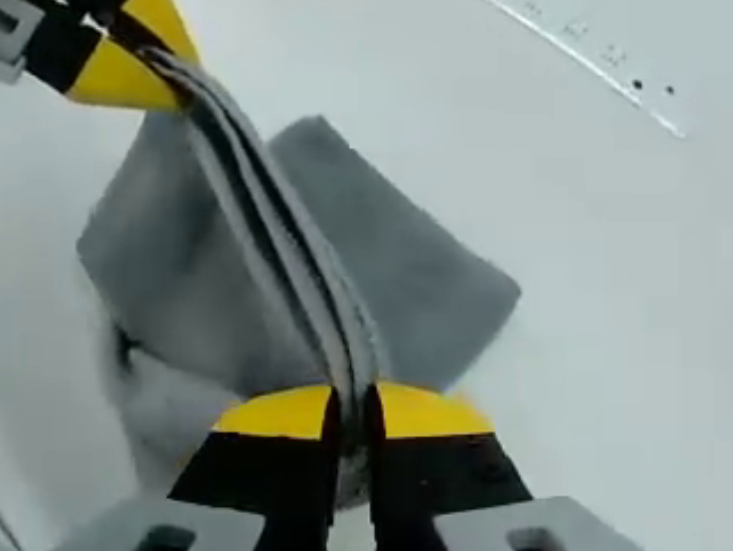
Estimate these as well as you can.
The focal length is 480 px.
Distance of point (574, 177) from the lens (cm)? Around 30.4 cm
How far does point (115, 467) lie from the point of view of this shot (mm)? Around 250 mm
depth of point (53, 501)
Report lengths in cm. Around 24.0 cm
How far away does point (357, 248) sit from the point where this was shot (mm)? Around 286 mm
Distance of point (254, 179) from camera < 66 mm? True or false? False
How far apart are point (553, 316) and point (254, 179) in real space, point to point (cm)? Around 20.2 cm
